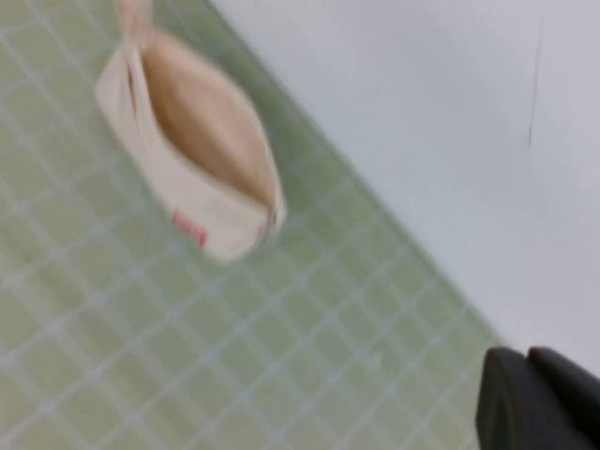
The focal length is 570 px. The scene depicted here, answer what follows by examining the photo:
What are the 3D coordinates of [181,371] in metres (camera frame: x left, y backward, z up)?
(0.098, -0.479, -0.113)

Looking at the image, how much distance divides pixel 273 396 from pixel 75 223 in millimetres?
225

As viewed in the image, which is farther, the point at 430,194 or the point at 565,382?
the point at 430,194

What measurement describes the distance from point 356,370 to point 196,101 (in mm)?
291

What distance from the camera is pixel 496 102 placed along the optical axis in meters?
0.44

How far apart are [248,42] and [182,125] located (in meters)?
0.15

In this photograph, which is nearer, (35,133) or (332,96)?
(35,133)

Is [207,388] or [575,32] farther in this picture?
[207,388]

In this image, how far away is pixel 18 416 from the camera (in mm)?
423

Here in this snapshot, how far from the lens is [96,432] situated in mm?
441

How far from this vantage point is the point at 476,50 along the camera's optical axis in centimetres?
42.3

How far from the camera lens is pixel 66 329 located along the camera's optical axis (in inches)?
17.75

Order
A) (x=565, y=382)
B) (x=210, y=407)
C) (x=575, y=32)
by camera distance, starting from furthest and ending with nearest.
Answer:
(x=210, y=407)
(x=575, y=32)
(x=565, y=382)

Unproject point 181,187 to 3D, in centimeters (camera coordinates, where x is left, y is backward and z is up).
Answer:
(9.2, -44.9, 3.9)

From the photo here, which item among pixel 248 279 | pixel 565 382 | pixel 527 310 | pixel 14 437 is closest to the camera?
pixel 565 382

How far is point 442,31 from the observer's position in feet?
1.42

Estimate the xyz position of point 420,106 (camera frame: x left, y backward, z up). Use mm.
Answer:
(-106, -495, 114)

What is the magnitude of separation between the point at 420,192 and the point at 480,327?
17.2 centimetres

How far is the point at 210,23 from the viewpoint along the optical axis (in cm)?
58.8

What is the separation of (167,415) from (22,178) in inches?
8.92

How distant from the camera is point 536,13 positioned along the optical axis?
377 mm

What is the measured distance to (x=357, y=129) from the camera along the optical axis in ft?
1.88

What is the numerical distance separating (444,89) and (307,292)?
0.22 m
